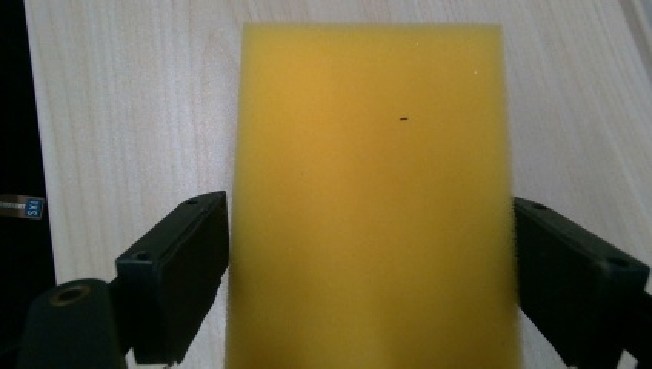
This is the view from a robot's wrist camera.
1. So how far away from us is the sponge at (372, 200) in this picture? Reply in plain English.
The z-distance from the camera to the sponge at (372, 200) is 7.1 centimetres.
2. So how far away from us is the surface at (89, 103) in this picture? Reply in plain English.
The z-distance from the camera to the surface at (89, 103) is 12.4 centimetres.
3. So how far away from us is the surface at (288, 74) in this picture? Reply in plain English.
The z-distance from the camera to the surface at (288, 74) is 8.8 centimetres.
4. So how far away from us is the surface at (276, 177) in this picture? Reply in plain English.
The z-distance from the camera to the surface at (276, 177) is 7.3 centimetres.
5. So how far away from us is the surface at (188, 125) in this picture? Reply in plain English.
The z-distance from the camera to the surface at (188, 125) is 12.2 centimetres.
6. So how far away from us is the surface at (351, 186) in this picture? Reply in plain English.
The z-distance from the camera to the surface at (351, 186) is 7.1 centimetres.
